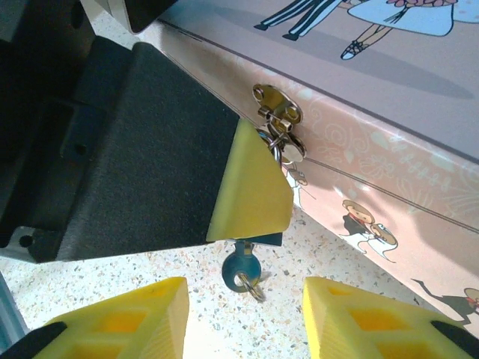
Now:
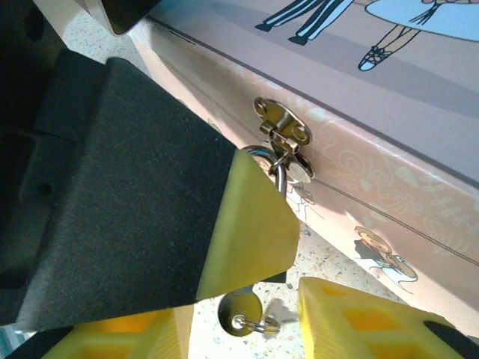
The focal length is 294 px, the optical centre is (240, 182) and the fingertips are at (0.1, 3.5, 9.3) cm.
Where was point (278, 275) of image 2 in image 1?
[274, 234]
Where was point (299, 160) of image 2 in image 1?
[293, 139]
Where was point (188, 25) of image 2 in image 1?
[195, 26]
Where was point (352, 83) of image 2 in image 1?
[336, 69]
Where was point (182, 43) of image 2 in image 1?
[190, 40]
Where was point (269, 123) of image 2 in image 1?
[266, 108]
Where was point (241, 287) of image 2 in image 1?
[243, 238]
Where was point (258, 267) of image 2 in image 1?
[257, 222]
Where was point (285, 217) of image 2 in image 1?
[280, 179]
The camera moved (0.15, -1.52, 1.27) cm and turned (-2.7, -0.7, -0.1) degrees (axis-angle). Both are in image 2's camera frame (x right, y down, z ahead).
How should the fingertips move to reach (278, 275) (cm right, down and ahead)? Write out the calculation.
Match in image 1: (274, 234)
Lens distortion: small
Without the rotation = (274, 234) rotated by (2.7, 0.7, 0.1) degrees = (277, 220)
Shift in y = 220 − 275 = -55 px
Pixels from centre = 220 − 182 = 38 px
Depth = (focal length × move down − pixels from centre × move ahead) / shift = (294 × (-1.52) − 38 × 1.27) / (-55) = (-446.88 − 48.26) / (-55) = -495.14 / (-55) = 9.0 cm
Right of the camera = (x − centre x) × depth / focal length = (278 − 240) × 9.0 / 294 = 1.2 cm
Down from the camera = (y − centre y) × depth / focal length = (275 − 182) × 9.0 / 294 = 2.8 cm
Offset = (right, down, depth) − fingertips = (1.2, 2.8, 9.0) − (0.1, 3.5, 9.3) = (1.1, -0.7, -0.3) cm
Between the fingers? yes
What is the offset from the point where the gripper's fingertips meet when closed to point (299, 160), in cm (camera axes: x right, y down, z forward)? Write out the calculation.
Match in image 1: (293, 139)
Lens distortion: small
Without the rotation = (293, 139) rotated by (2.7, 0.7, 0.1) degrees = (297, 125)
Shift in y = 125 − 160 = -35 px
Pixels from centre = 125 − 182 = -57 px
Depth = (focal length × move down − pixels from centre × move ahead) / shift = (294 × (-1.52) − (-57) × 1.27) / (-35) = (-446.88 − (-72.39)) / (-35) = -374.49 / (-35) = 10.7 cm
Right of the camera = (x − centre x) × depth / focal length = (299 − 240) × 10.7 / 294 = 2.1 cm
Down from the camera = (y − centre y) × depth / focal length = (160 − 182) × 10.7 / 294 = -0.8 cm
Offset = (right, down, depth) − fingertips = (2.1, -0.8, 10.7) − (0.1, 3.5, 9.3) = (2.0, -4.3, 1.4) cm
Between the fingers? no
